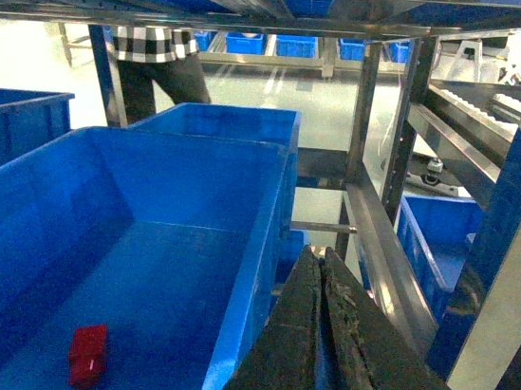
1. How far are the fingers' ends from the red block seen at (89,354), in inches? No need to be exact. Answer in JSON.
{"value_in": 14}
